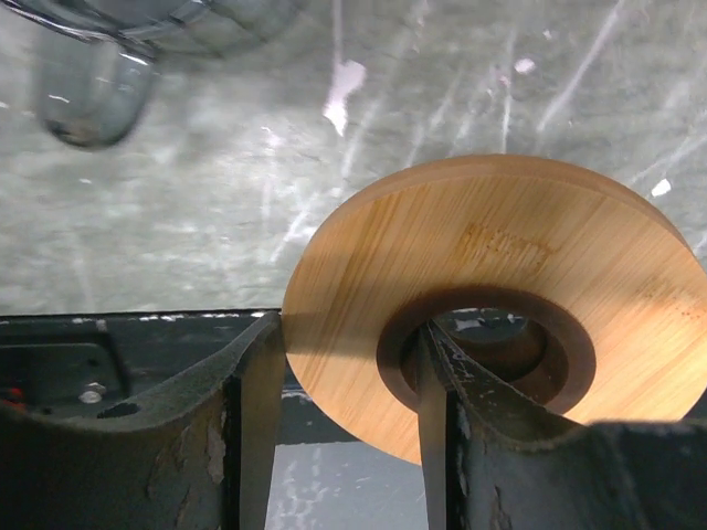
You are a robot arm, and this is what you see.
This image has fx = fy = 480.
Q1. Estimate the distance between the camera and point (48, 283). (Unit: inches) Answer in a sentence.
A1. I'd say 10.6 inches.

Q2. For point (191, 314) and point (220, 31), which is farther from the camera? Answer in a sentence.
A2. It's point (191, 314).

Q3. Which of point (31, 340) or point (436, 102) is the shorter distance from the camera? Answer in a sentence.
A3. Point (436, 102) is nearer.

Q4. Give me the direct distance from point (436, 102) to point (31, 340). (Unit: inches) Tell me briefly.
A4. Approximately 10.4 inches.

